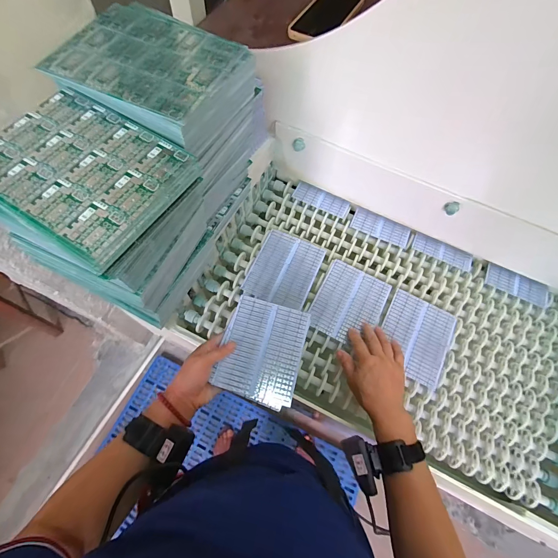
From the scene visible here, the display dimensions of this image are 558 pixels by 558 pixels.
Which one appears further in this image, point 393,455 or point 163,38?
point 393,455

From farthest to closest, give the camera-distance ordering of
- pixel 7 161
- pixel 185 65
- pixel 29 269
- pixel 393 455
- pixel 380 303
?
pixel 29 269, pixel 380 303, pixel 393 455, pixel 185 65, pixel 7 161

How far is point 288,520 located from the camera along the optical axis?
0.929 feet

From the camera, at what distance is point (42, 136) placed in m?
0.31

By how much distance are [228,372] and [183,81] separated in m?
0.37

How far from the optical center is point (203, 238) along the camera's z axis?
0.45 meters

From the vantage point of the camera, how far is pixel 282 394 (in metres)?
0.46

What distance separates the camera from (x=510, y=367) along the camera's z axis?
55.5 cm

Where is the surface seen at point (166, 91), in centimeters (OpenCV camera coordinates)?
(-11.6, -19.4, 32.0)

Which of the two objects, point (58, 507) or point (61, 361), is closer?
point (58, 507)

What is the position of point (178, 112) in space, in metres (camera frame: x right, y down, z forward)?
(-0.100, -0.167, 0.309)

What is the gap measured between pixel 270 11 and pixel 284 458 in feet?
2.44

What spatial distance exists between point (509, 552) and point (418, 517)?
129.3 centimetres

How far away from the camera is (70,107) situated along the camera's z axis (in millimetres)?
330

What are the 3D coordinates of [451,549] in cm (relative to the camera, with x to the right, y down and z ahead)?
(19.2, 30.1, 34.3)

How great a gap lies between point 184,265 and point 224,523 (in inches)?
11.42

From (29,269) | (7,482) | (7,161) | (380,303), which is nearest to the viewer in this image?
(7,161)

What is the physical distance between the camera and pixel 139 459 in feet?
1.27

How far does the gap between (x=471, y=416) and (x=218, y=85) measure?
0.61 m

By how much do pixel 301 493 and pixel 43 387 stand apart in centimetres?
139.0

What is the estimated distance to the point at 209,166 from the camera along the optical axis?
1.253 ft

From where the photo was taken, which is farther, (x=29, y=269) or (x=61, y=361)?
(x=61, y=361)

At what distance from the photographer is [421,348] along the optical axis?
54.9 cm
